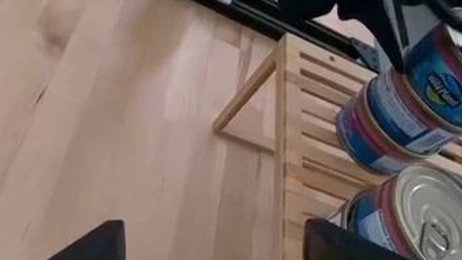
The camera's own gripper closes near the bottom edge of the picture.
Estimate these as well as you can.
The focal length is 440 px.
Operator: Looking down the gripper's axis, how far ahead of the tips is the can seen at <417, 215>?
A. 16.5 centimeters
B. 69.2 centimeters
C. 42.9 centimeters
D. 26.6 centimeters
Robot: A
Operator: distance left right from fingers to the can seen at <417, 215>?
A. 15.2 centimeters left
B. 15.2 centimeters right
Robot: B
